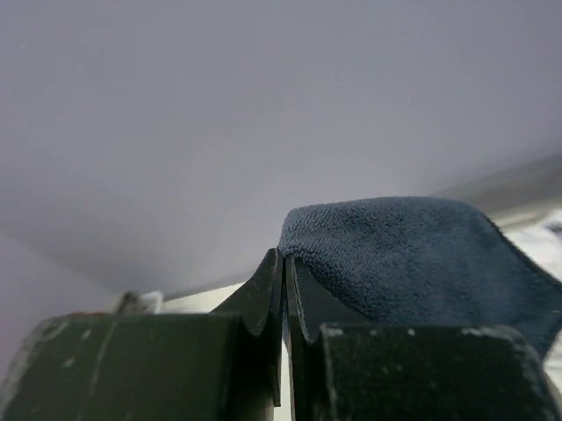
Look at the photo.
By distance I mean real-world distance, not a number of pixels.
Going straight from the spot at pixel (132, 18) to the spot at pixel (205, 283) covers 64.1 cm.
In this image, the depth of the spot at pixel (481, 175) is roughly 57.4 cm.
By my estimate, the spot at pixel (268, 96) is 46.7 cm from the camera.
In the real scene, the spot at pixel (413, 277) and the spot at pixel (0, 107) are separated by 60.5 cm, point to point.
Comparing the spot at pixel (0, 107) with the spot at pixel (34, 277), the object at greater depth is the spot at pixel (34, 277).
